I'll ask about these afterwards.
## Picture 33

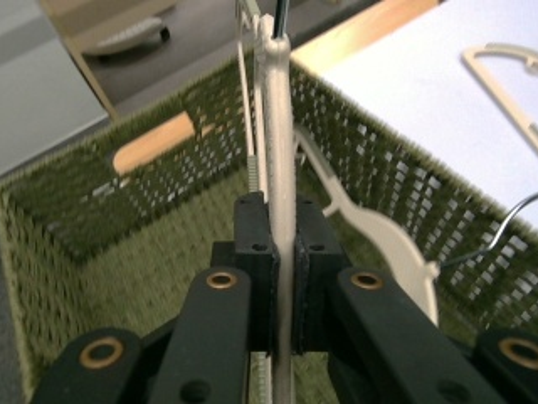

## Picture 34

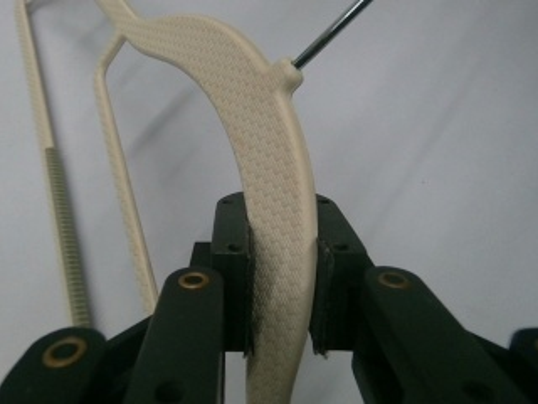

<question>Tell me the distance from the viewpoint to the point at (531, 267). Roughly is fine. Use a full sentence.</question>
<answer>The distance from the camera to the point at (531, 267) is 144 mm.</answer>
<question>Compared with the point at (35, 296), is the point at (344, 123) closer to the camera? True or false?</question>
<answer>false</answer>
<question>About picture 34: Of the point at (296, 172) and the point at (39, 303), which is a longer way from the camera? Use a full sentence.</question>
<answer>Depth comparison of the point at (296, 172) and the point at (39, 303): the farther is the point at (39, 303).</answer>
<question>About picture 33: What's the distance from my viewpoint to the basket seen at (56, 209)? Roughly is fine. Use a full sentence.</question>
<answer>The range from the camera to the basket seen at (56, 209) is 300 mm.</answer>
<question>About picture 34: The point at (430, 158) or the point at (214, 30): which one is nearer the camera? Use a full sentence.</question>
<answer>Between the point at (430, 158) and the point at (214, 30), the one more in the foreground is the point at (214, 30).</answer>
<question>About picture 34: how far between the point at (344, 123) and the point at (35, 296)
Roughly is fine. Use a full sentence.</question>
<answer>Taking depth into account, the point at (344, 123) and the point at (35, 296) are 157 mm apart.</answer>
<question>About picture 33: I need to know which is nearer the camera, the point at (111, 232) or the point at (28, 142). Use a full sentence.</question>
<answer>Of the two, the point at (111, 232) and the point at (28, 142), the one nearest the camera is the point at (111, 232).</answer>
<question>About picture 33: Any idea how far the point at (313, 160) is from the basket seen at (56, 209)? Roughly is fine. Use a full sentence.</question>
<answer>The distance of the point at (313, 160) from the basket seen at (56, 209) is about 226 mm.</answer>
